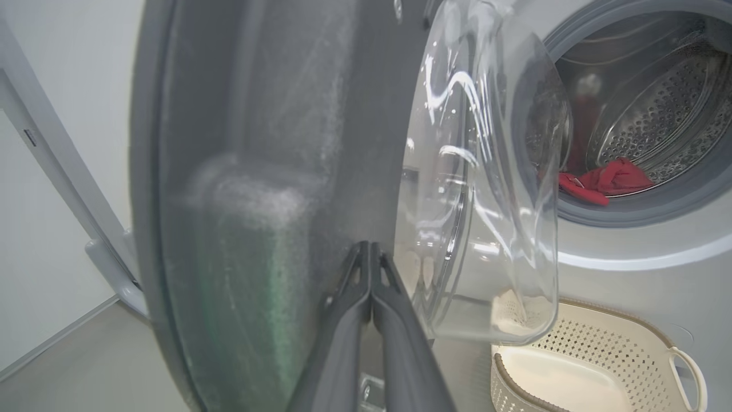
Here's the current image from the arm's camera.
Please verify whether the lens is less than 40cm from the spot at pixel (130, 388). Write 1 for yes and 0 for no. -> 0
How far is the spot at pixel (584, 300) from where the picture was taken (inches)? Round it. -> The camera is 19in from the spot at pixel (584, 300).
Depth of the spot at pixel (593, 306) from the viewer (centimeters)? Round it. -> It's about 46cm away.
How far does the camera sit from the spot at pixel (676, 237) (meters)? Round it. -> 0.38m, roughly.
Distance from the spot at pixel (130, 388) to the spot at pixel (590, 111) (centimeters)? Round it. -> Around 112cm.
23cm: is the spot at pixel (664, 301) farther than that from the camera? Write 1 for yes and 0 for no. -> 1
